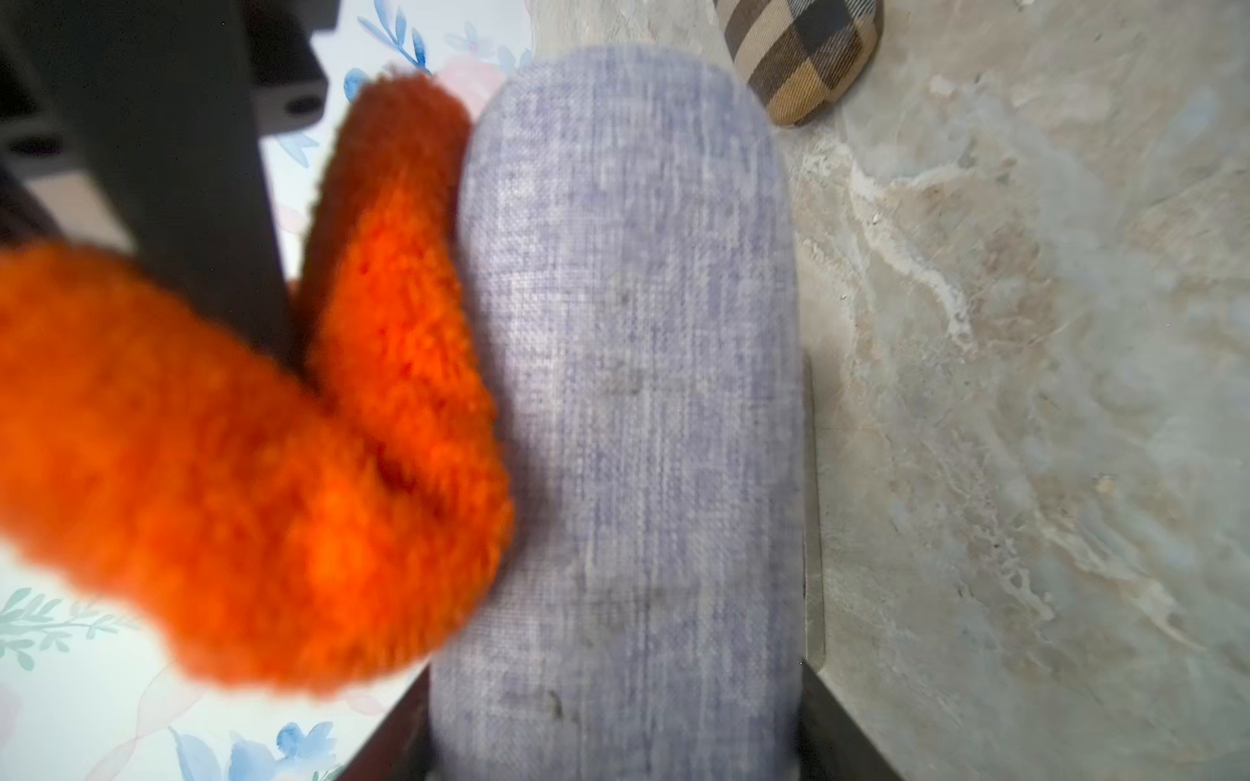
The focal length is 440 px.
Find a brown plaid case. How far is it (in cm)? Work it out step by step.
Pixel: (805, 61)
Edge pixels: (732, 63), (869, 63)
Apparent span = 869 - 732 = 137 px
Actual span ≈ 6.2 cm
Depth = focal length · actual span / apparent span = 440 · 6.2 / 137 = 19.9 cm
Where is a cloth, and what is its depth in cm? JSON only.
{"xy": [284, 487], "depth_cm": 5.2}
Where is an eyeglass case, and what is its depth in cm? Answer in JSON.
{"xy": [629, 405], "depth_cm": 6.2}
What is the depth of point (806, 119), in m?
0.224
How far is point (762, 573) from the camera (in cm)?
6.6
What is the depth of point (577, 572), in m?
0.061
